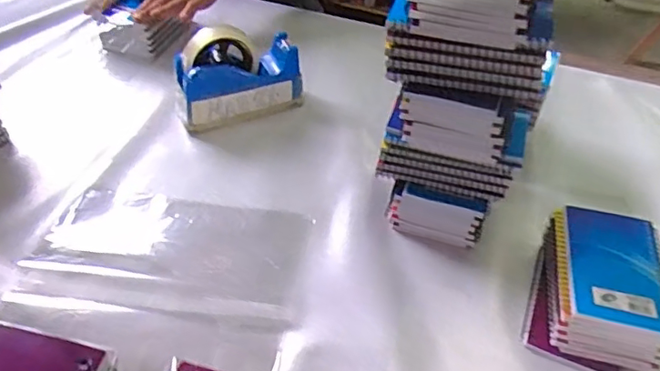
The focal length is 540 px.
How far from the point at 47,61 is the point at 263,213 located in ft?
1.199

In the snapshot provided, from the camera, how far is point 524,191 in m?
0.630

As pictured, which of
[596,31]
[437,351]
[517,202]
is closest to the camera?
[437,351]

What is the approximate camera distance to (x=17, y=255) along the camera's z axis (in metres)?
0.530

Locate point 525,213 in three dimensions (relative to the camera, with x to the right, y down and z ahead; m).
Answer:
(0.217, 0.031, 0.608)

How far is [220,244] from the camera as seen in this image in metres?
0.558

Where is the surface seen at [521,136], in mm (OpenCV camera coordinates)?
(177, -45, 508)

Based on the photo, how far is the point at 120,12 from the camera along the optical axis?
74.4cm

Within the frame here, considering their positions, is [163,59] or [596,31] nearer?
[163,59]

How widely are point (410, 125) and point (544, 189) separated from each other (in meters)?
0.234

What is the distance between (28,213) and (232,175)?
219 mm

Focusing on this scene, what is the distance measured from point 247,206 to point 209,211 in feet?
0.135

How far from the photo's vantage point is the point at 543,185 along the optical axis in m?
0.650

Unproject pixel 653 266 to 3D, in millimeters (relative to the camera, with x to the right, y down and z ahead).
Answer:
(287, 73, 489)

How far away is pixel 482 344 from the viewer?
0.487m

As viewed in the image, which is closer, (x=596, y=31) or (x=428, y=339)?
(x=428, y=339)

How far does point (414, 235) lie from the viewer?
56.9 centimetres

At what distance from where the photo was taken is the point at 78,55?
738 millimetres

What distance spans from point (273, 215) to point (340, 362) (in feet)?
0.624

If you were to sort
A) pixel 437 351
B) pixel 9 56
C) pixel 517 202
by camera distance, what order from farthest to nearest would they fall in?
pixel 9 56 > pixel 517 202 > pixel 437 351

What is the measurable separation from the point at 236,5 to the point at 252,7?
3.5 cm

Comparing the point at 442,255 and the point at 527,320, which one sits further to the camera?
the point at 442,255

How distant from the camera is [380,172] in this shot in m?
0.559
